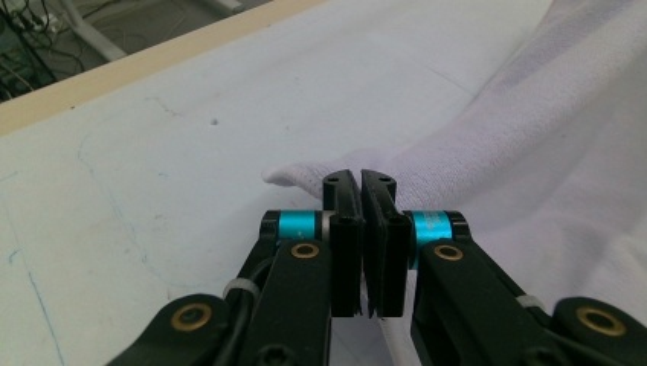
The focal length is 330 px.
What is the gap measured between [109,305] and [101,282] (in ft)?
0.051

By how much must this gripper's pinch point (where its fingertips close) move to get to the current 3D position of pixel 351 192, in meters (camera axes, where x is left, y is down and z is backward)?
(0.001, -0.004, 0.012)

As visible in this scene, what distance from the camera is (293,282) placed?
0.062 m

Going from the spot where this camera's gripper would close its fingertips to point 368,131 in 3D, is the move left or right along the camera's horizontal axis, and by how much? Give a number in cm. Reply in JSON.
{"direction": "right", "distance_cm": 2.5}

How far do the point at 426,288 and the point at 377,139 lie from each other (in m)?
0.191

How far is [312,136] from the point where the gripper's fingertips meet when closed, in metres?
0.148

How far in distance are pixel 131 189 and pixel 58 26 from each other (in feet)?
5.985

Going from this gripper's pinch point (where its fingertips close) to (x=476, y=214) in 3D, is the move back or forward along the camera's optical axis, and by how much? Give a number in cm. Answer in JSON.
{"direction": "forward", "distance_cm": 9.2}

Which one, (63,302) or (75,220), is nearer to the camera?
(63,302)

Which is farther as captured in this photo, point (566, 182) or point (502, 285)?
point (566, 182)

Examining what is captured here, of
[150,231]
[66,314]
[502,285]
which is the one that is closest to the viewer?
[502,285]

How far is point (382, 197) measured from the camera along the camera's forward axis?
0.095 m

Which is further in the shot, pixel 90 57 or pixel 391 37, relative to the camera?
pixel 90 57

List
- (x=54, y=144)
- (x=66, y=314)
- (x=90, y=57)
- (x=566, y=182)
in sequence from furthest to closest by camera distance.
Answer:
1. (x=90, y=57)
2. (x=54, y=144)
3. (x=566, y=182)
4. (x=66, y=314)

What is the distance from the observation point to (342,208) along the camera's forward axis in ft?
0.296

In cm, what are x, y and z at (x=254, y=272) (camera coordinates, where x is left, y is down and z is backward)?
(1.5, 2.0, -7.4)

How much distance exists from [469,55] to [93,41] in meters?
1.585

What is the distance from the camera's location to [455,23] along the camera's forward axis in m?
0.362

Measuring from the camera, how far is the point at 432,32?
1.143 feet

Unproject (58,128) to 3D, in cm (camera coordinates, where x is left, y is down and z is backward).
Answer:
(20.8, -4.3, -25.8)

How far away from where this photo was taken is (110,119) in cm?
26.4

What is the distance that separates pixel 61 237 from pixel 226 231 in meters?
0.101

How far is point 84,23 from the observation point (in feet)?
4.738

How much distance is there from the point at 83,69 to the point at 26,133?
138.2cm

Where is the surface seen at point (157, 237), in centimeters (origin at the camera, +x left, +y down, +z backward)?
(10.2, 3.3, -20.2)

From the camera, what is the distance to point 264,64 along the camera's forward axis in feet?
1.014

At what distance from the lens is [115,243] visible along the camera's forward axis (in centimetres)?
20.0
